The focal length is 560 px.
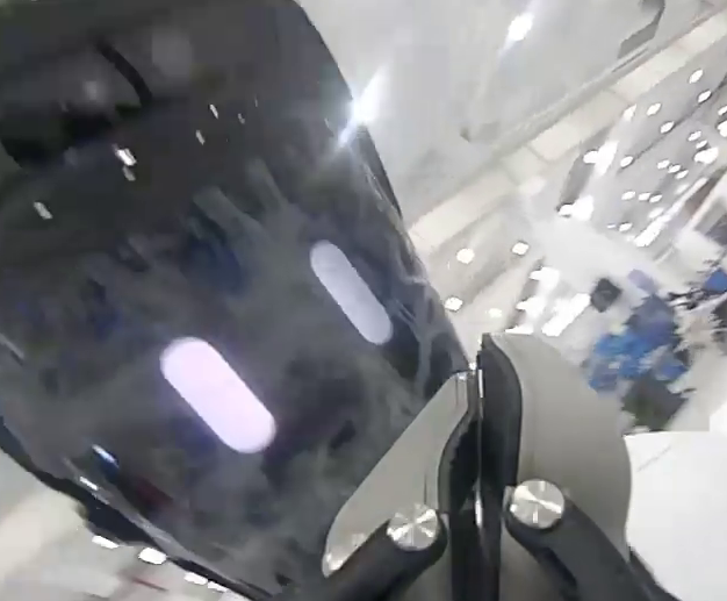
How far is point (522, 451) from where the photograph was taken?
3.61 inches

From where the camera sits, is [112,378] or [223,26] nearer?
[112,378]

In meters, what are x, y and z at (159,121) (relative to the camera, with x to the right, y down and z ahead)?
(-0.060, -0.054, 0.188)

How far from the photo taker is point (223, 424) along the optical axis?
0.603 ft

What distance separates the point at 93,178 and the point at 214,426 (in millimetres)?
81

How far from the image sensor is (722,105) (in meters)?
5.25

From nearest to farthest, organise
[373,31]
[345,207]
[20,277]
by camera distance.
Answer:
[20,277] < [345,207] < [373,31]

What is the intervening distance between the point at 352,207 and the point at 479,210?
5.21m

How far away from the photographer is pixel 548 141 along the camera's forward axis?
5.43 m

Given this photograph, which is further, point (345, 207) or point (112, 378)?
point (345, 207)

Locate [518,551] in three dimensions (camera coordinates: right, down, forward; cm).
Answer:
(2.4, 3.8, 7.8)

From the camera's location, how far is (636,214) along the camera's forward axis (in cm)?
543.5

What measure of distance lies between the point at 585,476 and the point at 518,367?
0.082 ft

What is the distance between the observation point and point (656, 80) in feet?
17.70

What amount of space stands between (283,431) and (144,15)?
13.4cm

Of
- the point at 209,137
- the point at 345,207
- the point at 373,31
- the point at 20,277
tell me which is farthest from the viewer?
the point at 373,31

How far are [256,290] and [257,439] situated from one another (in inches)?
1.93

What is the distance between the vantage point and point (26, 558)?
4148 mm

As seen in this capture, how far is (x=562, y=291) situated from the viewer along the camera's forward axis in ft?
17.01

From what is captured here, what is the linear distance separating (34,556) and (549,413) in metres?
5.05

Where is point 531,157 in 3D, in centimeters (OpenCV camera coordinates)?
(169.0, -138.9, 539.5)

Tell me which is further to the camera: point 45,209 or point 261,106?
point 261,106

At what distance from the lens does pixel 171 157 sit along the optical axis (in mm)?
188
